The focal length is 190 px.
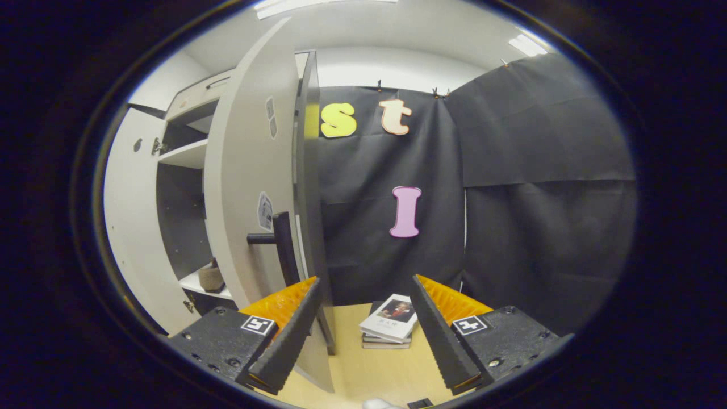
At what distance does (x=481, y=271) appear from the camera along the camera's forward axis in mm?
800

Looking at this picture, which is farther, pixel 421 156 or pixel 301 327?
pixel 421 156

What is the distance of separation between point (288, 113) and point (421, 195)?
32.51 inches

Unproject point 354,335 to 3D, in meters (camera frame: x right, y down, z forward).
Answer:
(-0.042, 0.574, 0.552)

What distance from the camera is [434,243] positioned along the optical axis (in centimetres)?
94.9

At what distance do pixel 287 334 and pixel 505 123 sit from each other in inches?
39.87

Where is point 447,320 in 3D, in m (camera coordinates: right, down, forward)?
(0.046, 0.071, 0.075)

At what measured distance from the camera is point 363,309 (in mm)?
744

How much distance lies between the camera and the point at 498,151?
65.2cm

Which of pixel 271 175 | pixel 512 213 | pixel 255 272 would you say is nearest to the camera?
pixel 255 272

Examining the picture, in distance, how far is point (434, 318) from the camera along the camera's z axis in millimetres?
80

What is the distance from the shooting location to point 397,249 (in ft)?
3.103

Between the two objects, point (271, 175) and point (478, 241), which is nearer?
point (271, 175)

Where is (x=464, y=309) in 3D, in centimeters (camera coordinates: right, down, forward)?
(6.1, 7.0, 8.1)

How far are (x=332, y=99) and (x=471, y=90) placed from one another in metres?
0.845

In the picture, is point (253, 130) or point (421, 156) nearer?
point (253, 130)

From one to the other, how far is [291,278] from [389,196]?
32.95 inches

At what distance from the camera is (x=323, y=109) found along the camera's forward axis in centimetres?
88.5

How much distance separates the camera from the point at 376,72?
923 millimetres

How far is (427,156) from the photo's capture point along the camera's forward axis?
37.16 inches

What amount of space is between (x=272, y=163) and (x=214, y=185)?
0.127 meters

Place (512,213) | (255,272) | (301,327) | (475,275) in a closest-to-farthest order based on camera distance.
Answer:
(301,327)
(255,272)
(512,213)
(475,275)

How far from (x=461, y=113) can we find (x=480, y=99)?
7.43 inches
